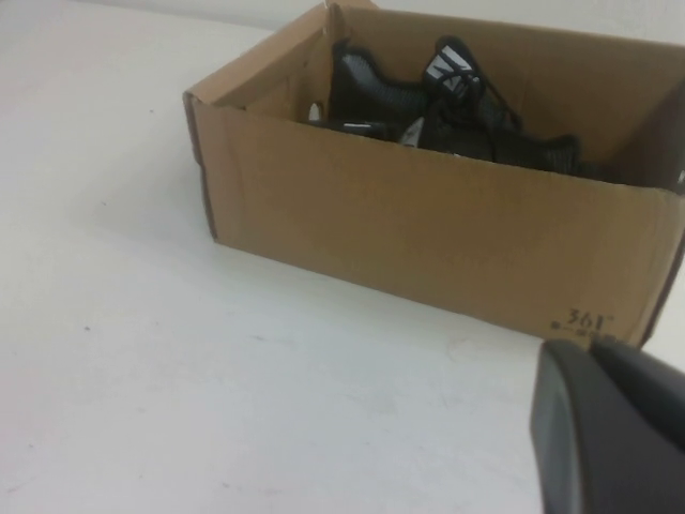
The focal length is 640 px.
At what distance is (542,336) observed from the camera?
0.415 meters

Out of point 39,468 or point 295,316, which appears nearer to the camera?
point 39,468

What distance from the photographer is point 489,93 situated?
515 mm

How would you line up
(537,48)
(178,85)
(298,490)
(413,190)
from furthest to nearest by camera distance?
(178,85) → (537,48) → (413,190) → (298,490)

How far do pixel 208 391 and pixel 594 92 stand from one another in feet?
1.240

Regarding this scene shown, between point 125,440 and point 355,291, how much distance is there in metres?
0.184

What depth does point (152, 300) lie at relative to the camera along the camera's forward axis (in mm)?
467

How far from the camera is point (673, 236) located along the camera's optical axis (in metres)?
0.336

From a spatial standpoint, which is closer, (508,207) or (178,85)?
(508,207)

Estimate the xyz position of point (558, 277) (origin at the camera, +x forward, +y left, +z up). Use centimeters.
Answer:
(38.0, -13.2, -0.8)

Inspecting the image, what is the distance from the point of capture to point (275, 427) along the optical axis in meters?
0.374

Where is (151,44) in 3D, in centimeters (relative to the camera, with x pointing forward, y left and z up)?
(88.8, 24.9, 30.1)

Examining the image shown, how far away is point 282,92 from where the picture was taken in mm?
537

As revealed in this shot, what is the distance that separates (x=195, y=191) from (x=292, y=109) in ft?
0.377

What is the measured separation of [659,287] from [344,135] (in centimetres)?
19.9

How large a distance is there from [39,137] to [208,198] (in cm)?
29.8

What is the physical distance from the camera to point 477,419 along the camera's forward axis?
0.374 metres

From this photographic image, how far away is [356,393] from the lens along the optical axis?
39.2 centimetres

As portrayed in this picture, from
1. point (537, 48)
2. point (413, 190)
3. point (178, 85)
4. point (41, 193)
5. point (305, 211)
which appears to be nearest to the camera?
point (413, 190)

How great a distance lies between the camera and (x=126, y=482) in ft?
1.147

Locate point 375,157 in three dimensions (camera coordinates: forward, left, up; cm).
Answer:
(38.9, -2.5, 6.4)

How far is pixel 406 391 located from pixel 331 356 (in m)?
0.055

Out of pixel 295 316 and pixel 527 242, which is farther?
pixel 295 316
